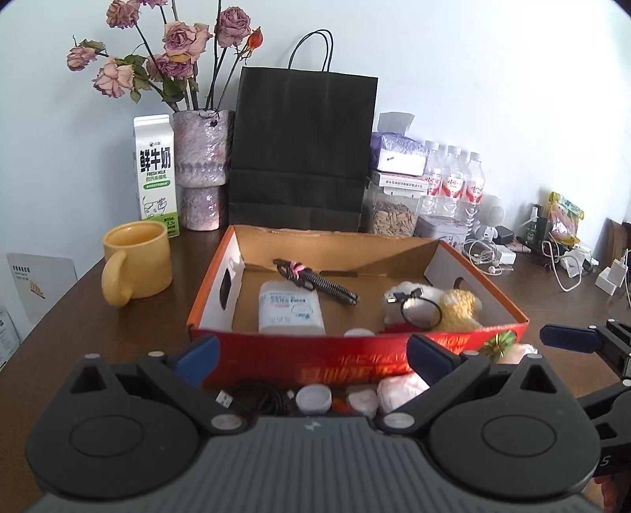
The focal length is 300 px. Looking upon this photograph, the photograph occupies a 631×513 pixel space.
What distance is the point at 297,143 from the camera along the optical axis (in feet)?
1.643

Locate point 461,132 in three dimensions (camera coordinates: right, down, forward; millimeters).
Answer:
(355, -314, 592)

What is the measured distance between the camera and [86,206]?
61.7 cm

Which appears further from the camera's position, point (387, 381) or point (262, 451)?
point (387, 381)

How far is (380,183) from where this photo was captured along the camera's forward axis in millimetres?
489

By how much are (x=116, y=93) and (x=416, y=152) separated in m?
0.534

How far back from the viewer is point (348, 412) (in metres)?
0.222

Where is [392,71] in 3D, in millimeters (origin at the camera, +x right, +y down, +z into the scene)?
(174, -421, 529)

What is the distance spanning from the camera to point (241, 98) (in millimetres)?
459

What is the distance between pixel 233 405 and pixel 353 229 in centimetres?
42.6

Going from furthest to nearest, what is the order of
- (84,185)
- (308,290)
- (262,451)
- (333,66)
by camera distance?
(84,185), (333,66), (308,290), (262,451)

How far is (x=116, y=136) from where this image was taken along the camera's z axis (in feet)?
1.802

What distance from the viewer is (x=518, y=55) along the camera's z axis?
0.488 m

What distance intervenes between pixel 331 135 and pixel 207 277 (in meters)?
0.356

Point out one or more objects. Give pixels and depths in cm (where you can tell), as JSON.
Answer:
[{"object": "coiled black cable", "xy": [258, 400]}, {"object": "white-and-yellow plush", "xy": [445, 304], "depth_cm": 30.2}, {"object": "cardboard box", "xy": [357, 347], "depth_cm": 22.2}, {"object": "white wipes pack", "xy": [290, 307], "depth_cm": 28.7}, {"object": "braided cable", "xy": [316, 278]}, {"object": "small white round lid", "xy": [313, 396], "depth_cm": 23.0}]

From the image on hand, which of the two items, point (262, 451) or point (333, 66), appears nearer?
point (262, 451)

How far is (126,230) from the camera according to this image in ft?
1.189

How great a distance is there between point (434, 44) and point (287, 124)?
0.413 m
